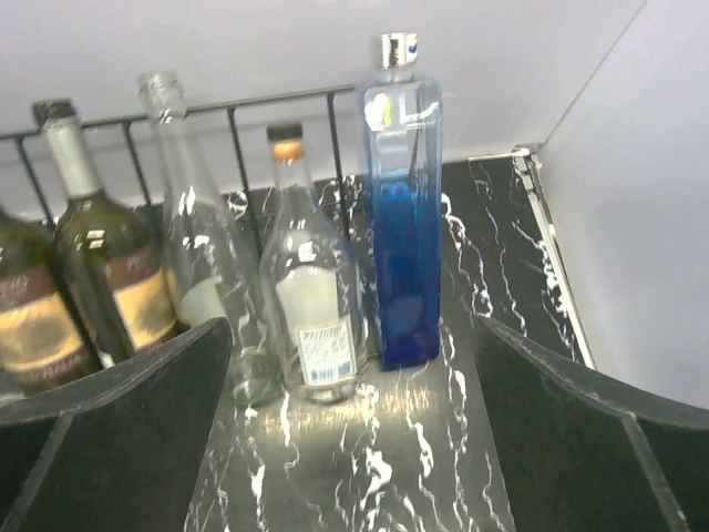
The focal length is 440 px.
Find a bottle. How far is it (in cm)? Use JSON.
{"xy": [402, 102], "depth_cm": 32.9}
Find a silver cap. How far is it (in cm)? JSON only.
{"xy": [397, 49], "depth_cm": 31.2}
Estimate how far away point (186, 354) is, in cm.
11.2
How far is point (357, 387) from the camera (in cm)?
48.5
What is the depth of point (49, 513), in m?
0.065
